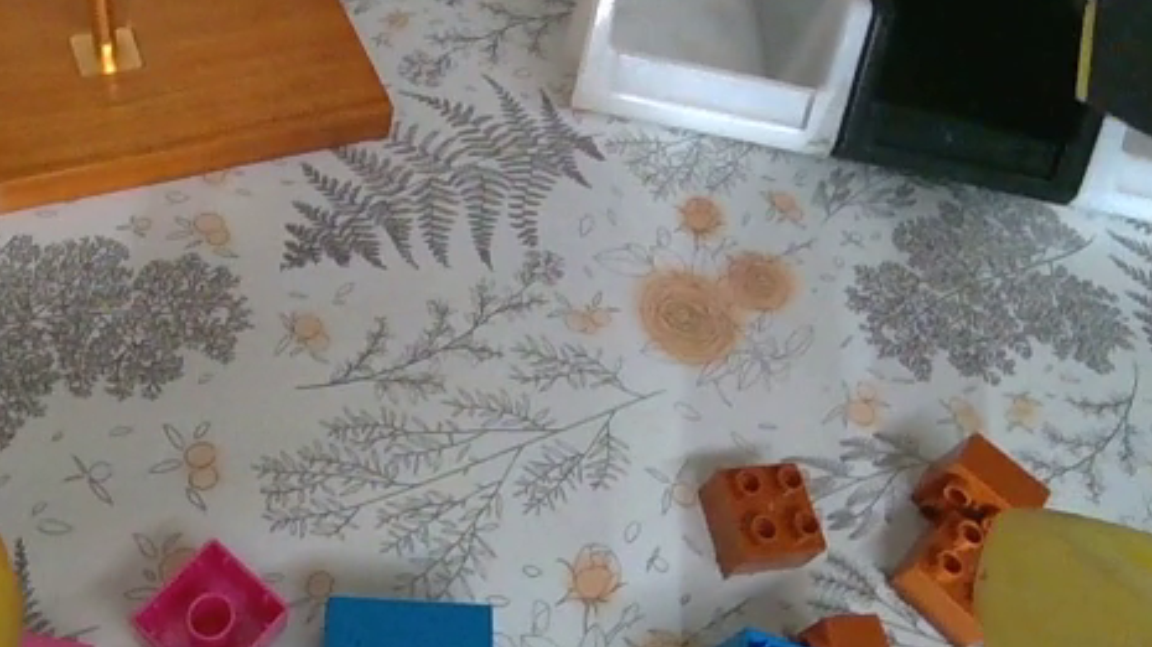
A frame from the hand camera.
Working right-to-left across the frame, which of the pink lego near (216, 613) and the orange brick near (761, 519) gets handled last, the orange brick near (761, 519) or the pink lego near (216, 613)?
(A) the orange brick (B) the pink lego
B
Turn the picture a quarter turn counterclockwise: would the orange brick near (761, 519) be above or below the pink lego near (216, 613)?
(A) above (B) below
A
